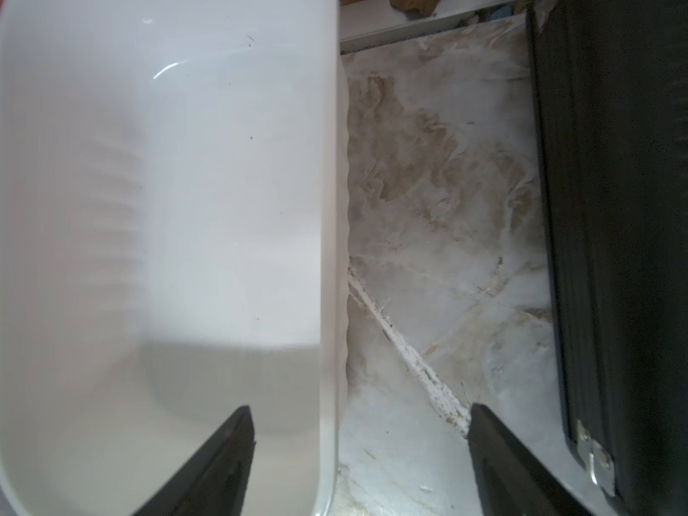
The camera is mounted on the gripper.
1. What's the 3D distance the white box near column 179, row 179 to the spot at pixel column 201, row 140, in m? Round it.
0.03 metres
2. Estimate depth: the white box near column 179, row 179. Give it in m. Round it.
0.19 metres
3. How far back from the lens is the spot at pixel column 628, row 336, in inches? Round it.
3 inches
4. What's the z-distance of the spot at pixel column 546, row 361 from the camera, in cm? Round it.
14 centimetres
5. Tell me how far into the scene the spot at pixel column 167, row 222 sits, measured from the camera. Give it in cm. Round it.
19 centimetres
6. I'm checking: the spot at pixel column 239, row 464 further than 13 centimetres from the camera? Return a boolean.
false
